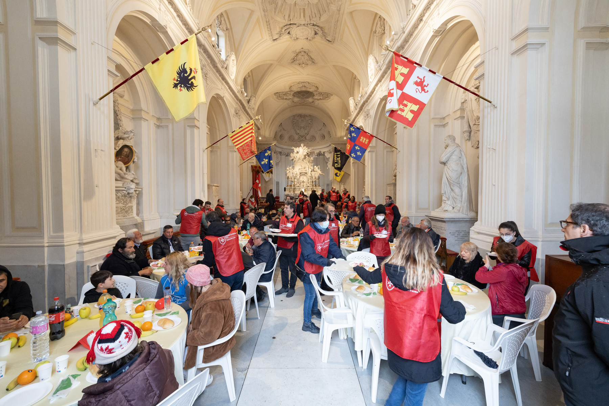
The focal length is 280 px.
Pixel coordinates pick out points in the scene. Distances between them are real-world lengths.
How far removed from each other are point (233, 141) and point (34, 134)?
6.50m

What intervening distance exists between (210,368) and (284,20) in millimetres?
14975

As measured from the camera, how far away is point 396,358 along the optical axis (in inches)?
84.1

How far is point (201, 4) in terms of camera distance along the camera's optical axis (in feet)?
30.6

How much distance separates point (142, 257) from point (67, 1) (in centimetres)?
392

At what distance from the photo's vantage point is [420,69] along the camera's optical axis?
506 cm

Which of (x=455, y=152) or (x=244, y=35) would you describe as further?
(x=244, y=35)

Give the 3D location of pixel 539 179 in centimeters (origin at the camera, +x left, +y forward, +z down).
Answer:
(-357, 432, -36)

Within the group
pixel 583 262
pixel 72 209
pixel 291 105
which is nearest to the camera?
pixel 583 262

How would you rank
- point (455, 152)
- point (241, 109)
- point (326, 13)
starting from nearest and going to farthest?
point (455, 152), point (326, 13), point (241, 109)

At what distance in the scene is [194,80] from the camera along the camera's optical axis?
4.71 m

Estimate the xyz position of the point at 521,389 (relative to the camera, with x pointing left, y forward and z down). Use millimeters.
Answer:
(-2127, 2781, 1822)

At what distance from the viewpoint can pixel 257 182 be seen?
62.2 ft

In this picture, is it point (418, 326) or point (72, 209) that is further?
point (72, 209)

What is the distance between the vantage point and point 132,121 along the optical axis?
8.04 m

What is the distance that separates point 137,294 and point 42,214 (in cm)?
179

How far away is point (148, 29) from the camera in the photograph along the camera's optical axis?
720 centimetres

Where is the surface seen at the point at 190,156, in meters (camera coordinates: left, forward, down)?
(3.62, 9.05, -1.48)

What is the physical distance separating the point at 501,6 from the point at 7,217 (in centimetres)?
827

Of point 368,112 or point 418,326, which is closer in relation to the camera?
point 418,326

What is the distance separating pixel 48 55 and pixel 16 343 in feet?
12.7

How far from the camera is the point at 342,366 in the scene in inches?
126

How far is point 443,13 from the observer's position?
673 cm
